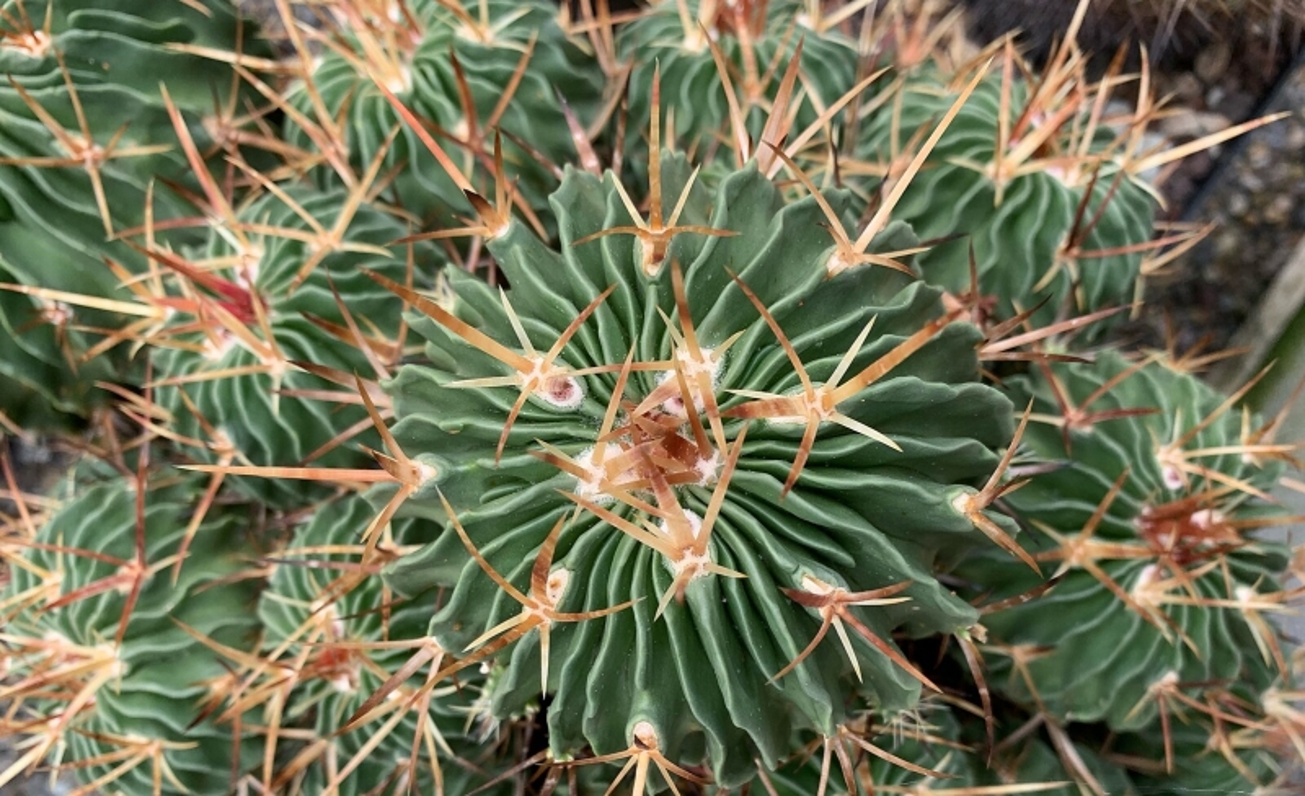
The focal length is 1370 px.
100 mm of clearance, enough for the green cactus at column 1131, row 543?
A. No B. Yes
B. Yes
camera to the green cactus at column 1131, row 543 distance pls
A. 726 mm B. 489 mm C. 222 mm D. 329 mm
C. 222 mm
